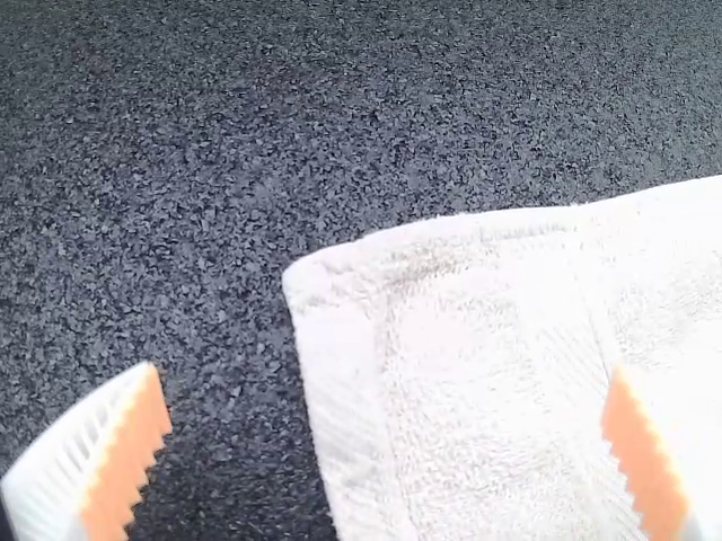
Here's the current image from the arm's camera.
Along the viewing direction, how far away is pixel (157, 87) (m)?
Depth: 0.165 m.
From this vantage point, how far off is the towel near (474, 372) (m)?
The camera is 0.153 m from the towel near (474, 372).
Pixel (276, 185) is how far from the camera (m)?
It's 0.162 m away.
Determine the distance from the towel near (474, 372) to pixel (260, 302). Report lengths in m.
~0.056 m
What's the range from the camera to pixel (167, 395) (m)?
Looks like 0.137 m.
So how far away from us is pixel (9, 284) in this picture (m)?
0.136 m, roughly.
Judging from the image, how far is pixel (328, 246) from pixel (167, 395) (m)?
Around 0.056 m, point to point.
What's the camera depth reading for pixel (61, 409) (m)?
Around 0.129 m.
